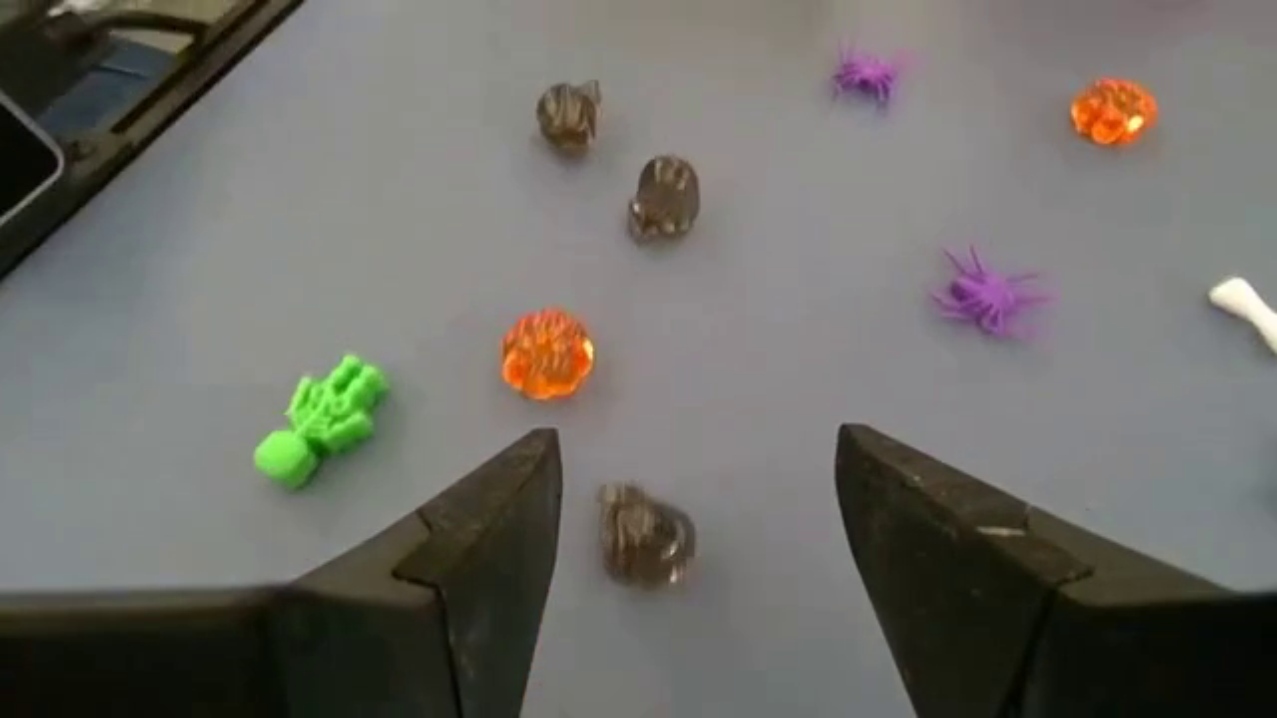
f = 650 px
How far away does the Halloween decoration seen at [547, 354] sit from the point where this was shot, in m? 0.165 m.
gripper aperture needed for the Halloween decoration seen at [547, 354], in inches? 0.9 in.
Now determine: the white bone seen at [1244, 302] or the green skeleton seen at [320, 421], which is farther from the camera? The white bone.
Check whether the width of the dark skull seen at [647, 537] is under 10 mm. No.
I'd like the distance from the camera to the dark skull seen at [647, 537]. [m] 0.138 m.
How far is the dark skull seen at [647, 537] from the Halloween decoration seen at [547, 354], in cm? 5.4 cm.
